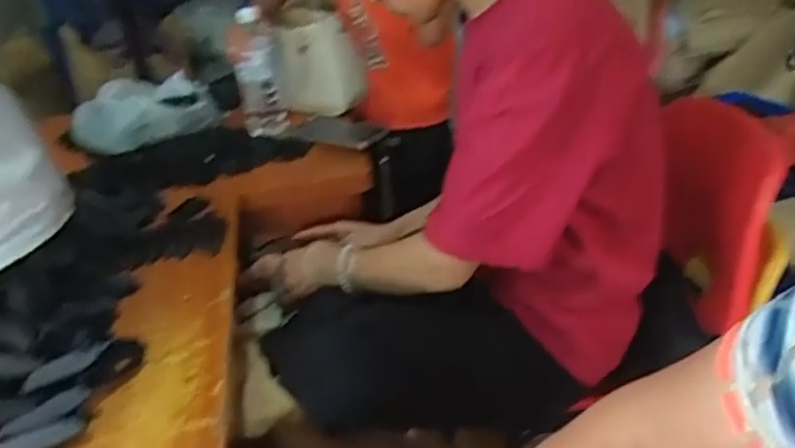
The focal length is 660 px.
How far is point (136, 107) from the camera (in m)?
1.122
